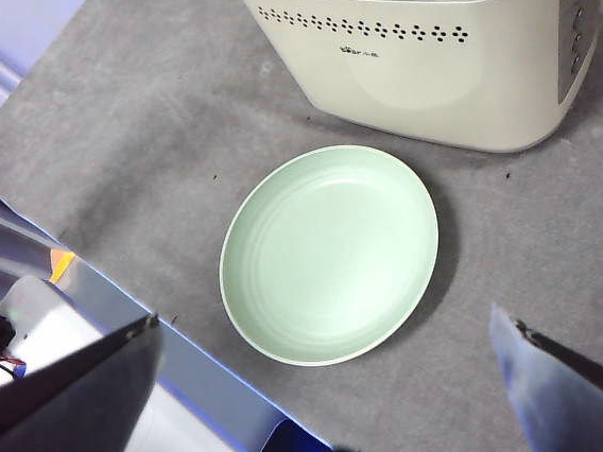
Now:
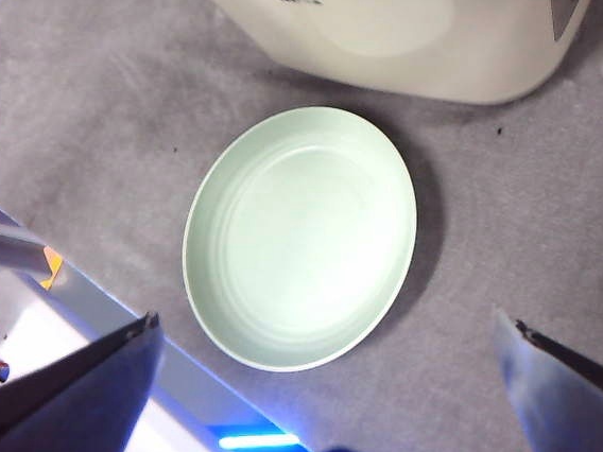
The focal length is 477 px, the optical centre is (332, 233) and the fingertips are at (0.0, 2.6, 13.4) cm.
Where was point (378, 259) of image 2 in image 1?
[399, 275]
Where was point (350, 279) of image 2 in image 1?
[373, 291]
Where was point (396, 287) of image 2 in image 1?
[416, 298]
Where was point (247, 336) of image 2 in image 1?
[275, 337]
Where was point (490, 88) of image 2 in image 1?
[505, 138]
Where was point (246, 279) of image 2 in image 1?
[276, 289]
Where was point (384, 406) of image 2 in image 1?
[401, 403]
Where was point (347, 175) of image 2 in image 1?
[375, 203]
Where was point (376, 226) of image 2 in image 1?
[399, 247]
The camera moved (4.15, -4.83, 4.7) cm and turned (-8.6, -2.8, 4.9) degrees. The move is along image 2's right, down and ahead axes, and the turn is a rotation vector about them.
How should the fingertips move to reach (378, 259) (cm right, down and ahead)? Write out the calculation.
Same point in image 1: (399, 275)
Lens distortion: small
With the camera's turn undone = (399, 275) rotated by (8.6, 2.8, -4.9) degrees = (423, 196)
Shift in y = 196 - 259 = -63 px
Pixels from centre = 196 - 233 = -37 px
Depth = (focal length * move down - pixels from centre * move ahead) / shift = (477 * (-4.83) - (-37) * 4.7) / (-63) = (-2303.91 - (-173.9)) / (-63) = -2130.01 / (-63) = 33.8 cm
Right of the camera = (x - centre x) * depth / focal length = (378 - 332) * 33.8 / 477 = 3.3 cm
Down from the camera = (y - centre y) * depth / focal length = (259 - 233) * 33.8 / 477 = 1.8 cm
From the fingertips = (right, down, depth) - fingertips = (3.3, 1.8, 33.8) - (0.0, 2.6, 13.4) = (3.3, -0.8, 20.4) cm
Between the fingers? no
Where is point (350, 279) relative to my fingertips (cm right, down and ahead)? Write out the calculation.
Same point in image 1: (373, 291)
Lens distortion: small
With the camera's turn undone = (373, 291) rotated by (8.6, 2.8, -4.9) degrees = (398, 215)
Shift in y = 215 - 279 = -64 px
Pixels from centre = 215 - 233 = -18 px
Depth = (focal length * move down - pixels from centre * move ahead) / shift = (477 * (-4.83) - (-18) * 4.7) / (-64) = (-2303.91 - (-84.6)) / (-64) = -2219.31 / (-64) = 34.7 cm
Right of the camera = (x - centre x) * depth / focal length = (350 - 332) * 34.7 / 477 = 1.3 cm
Down from the camera = (y - centre y) * depth / focal length = (279 - 233) * 34.7 / 477 = 3.3 cm
From the fingertips = (right, down, depth) - fingertips = (1.3, 3.3, 34.7) - (0.0, 2.6, 13.4) = (1.3, 0.7, 21.3) cm
Between the fingers? no
